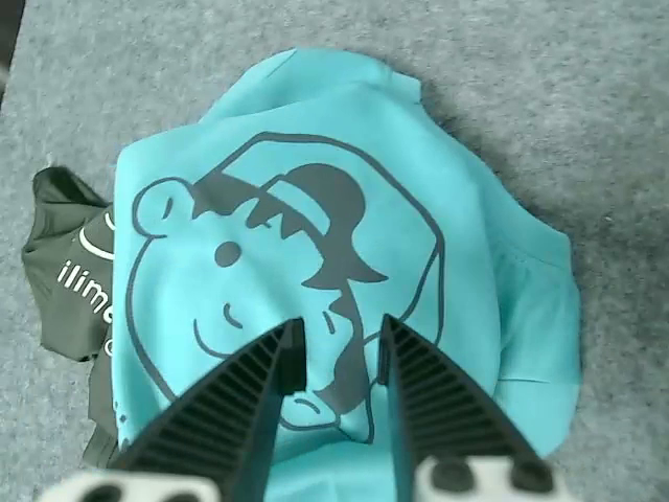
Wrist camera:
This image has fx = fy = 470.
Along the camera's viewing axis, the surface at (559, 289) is 220 mm out.
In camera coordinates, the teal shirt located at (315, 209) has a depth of 191 mm.
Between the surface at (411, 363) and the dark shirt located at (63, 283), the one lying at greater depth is the dark shirt located at (63, 283).
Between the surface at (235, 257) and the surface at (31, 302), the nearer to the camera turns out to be the surface at (235, 257).
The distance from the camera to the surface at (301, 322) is 128 mm.
